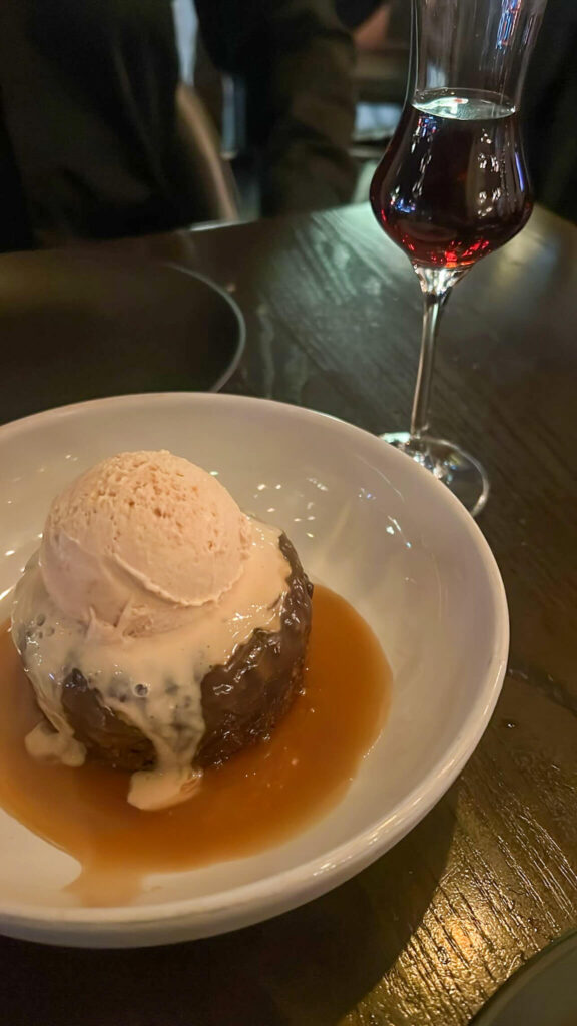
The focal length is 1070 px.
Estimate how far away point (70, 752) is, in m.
0.318
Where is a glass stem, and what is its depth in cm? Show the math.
Location: (431, 318)
Opposite edges: (415, 437), (440, 267)
Size in pixels = √((440 - 415)² + (437 - 267)²) = 172 px
Real size ≈ 6.3 cm
Depth = focal length · real size / size in pixels = 1070 · 6.3 / 172 = 39.2 cm
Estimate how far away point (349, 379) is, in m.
0.461
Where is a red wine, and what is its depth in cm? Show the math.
Location: (453, 180)
Opposite edges: (433, 263), (473, 94)
Size in pixels = √((473 - 433)² + (263 - 94)²) = 174 px
Real size ≈ 5.7 cm
Depth = focal length · real size / size in pixels = 1070 · 5.7 / 174 = 35.1 cm
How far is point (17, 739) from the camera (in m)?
0.324
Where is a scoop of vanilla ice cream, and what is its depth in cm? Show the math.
Location: (142, 543)
Opposite edges: (42, 573), (243, 514)
Size in pixels = √((243 - 42)² + (573 - 514)²) = 209 px
Real size ≈ 6.0 cm
Depth = focal length · real size / size in pixels = 1070 · 6.0 / 209 = 30.7 cm
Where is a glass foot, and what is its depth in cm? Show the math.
Location: (447, 467)
Opposite edges: (396, 431), (488, 496)
Size in pixels = √((488 - 396)² + (496 - 431)²) = 113 px
Real size ≈ 4.3 cm
Depth = focal length · real size / size in pixels = 1070 · 4.3 / 113 = 40.7 cm
